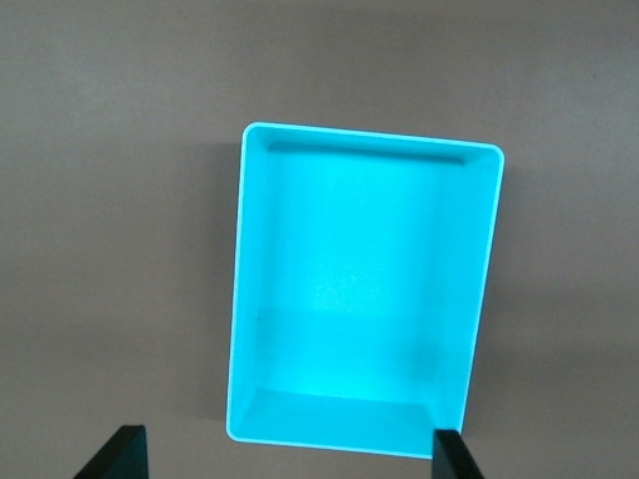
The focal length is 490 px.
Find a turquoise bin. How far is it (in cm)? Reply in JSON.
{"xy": [366, 228], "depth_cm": 55.3}
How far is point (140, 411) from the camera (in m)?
0.603
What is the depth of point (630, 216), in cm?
54.5
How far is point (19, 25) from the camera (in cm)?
52.3
